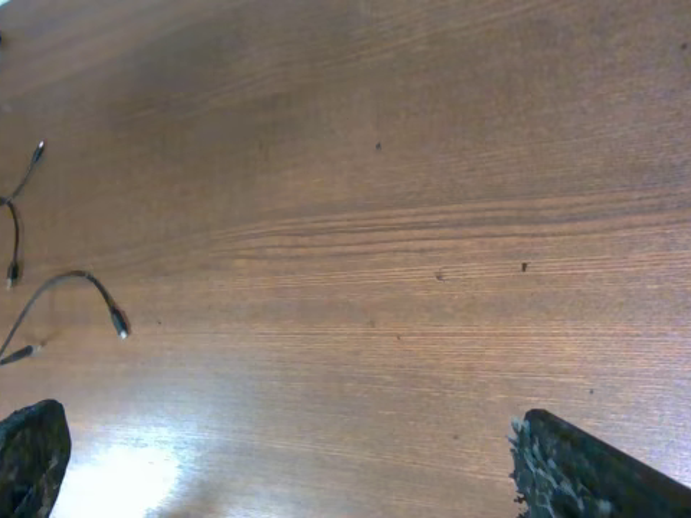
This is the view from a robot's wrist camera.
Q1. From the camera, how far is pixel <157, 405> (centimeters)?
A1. 48 cm

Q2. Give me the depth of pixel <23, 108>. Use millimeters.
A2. 598 mm

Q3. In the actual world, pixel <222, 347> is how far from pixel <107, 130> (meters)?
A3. 0.30 m

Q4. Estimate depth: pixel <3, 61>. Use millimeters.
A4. 625 mm

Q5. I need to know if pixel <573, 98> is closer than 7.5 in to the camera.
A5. no

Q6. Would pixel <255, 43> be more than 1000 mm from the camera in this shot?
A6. no

